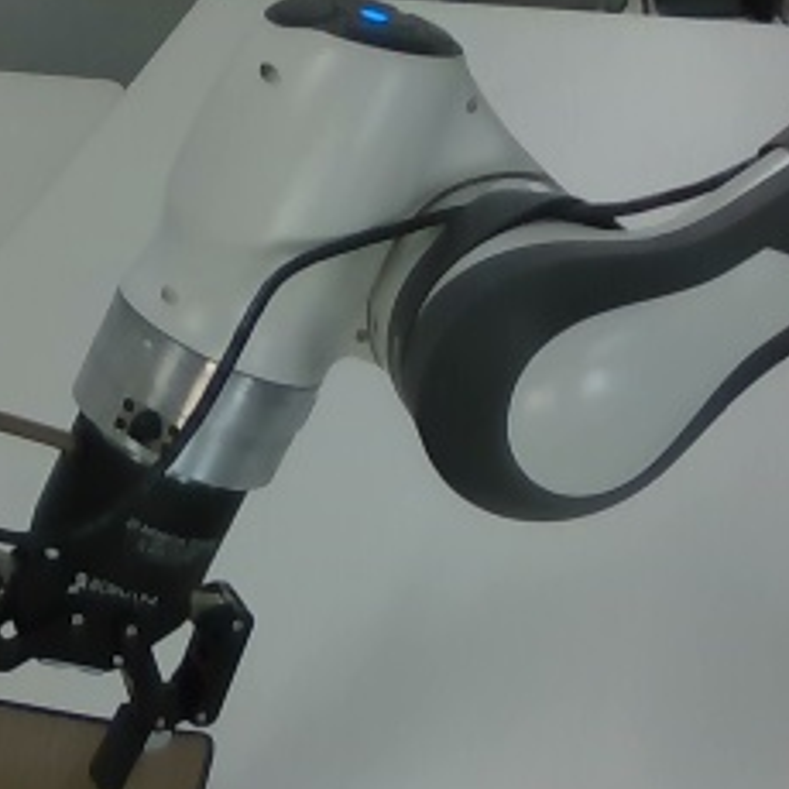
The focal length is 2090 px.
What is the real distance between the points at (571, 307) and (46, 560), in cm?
23.7
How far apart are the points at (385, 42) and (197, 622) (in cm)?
26.2
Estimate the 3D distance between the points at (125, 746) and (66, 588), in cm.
9.6
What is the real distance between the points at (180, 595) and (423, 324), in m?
0.154
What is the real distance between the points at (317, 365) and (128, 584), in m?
0.112
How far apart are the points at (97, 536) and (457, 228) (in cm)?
17.9
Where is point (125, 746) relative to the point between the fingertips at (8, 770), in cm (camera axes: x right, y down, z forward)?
5.0, -1.0, 0.4
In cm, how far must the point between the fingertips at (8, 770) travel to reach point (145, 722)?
6.2
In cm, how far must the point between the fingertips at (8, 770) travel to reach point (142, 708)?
6.4
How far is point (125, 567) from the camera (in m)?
0.809
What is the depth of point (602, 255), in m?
0.703
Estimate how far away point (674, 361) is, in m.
0.700
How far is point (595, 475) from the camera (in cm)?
71.0
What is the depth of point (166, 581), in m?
0.816
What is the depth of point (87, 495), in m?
0.806
